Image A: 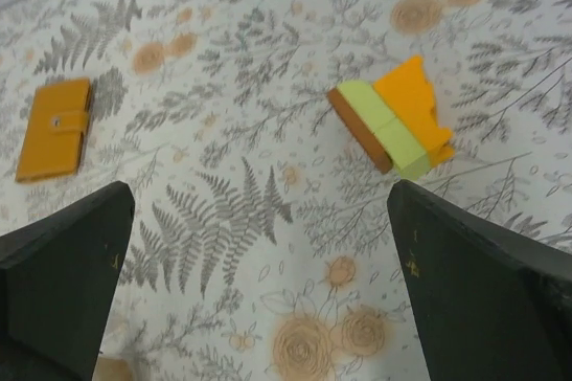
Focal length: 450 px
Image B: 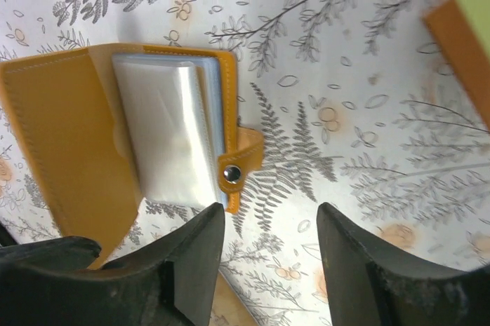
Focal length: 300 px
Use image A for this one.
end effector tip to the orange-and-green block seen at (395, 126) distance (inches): 6.8
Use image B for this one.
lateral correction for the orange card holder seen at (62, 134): left
